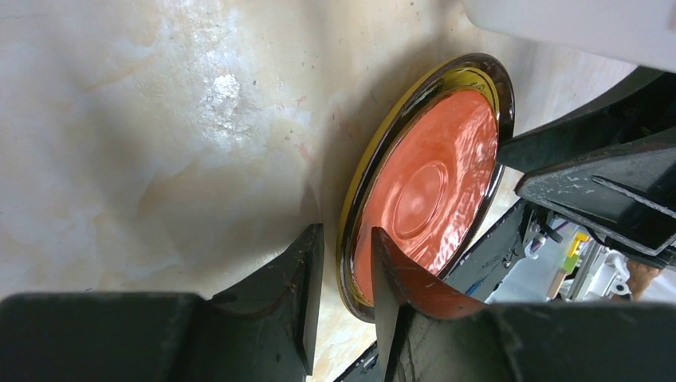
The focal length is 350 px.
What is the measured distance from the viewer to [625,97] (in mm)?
191

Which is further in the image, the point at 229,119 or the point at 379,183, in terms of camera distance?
the point at 379,183

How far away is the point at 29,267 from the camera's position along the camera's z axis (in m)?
0.084

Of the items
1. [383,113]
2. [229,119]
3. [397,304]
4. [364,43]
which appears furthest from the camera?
[383,113]

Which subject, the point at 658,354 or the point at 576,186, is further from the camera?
the point at 576,186

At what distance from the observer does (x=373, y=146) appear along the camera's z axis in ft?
0.465

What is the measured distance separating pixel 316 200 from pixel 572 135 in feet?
0.535

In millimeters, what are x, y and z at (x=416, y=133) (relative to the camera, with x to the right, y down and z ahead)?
(31, -24, 146)

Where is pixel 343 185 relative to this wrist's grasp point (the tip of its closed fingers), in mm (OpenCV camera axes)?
(0, -22, 6)

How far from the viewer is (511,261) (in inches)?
16.33

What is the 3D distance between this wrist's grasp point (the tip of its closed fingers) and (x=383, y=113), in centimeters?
5.7

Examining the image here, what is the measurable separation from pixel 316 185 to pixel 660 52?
0.121m

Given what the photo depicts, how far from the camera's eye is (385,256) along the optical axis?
0.347 feet

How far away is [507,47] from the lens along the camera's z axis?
213 millimetres

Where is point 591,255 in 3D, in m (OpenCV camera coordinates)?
(0.931, 0.241, 1.281)

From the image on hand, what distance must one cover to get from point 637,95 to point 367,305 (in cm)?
19.0

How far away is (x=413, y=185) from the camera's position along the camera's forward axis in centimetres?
16.7

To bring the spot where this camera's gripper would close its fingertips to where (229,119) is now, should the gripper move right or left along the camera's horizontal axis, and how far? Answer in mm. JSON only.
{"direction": "left", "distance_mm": 35}

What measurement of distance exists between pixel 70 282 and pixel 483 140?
0.610ft

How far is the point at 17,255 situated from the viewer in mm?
81

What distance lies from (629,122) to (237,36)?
220 mm

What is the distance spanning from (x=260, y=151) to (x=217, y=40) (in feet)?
0.122

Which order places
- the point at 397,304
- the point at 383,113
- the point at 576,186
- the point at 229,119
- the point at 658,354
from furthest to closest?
1. the point at 576,186
2. the point at 383,113
3. the point at 229,119
4. the point at 397,304
5. the point at 658,354

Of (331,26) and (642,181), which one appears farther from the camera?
(642,181)

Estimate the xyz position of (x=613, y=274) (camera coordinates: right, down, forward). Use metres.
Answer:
(1.029, 0.318, 1.299)

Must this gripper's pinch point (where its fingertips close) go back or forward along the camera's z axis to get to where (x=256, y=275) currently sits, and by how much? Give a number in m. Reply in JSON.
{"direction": "back", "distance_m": 0.059}

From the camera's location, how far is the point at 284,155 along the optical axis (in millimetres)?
125
